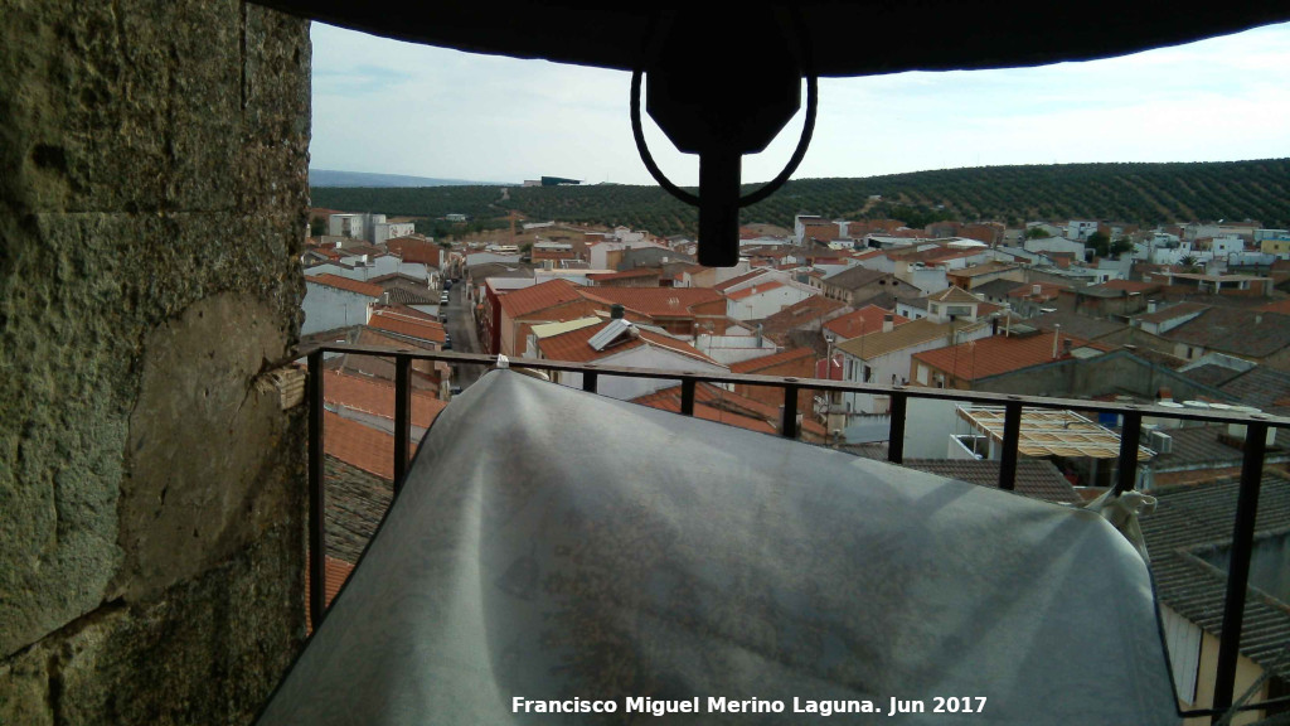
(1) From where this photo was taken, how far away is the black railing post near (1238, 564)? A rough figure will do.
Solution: Approximately 3.3 m.
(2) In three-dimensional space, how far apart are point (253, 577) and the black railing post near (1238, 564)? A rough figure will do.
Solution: The distance is about 2.2 m.
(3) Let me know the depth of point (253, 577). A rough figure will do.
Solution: Close to 3.4 m.
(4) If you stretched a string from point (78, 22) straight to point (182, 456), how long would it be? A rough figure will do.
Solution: Best guess: 1.0 m.
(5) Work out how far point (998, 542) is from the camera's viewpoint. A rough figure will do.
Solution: Roughly 3.1 m from the viewpoint.
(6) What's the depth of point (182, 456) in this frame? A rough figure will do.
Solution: 3.3 m from the camera.
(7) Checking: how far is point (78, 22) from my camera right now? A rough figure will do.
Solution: The depth is 3.2 m.
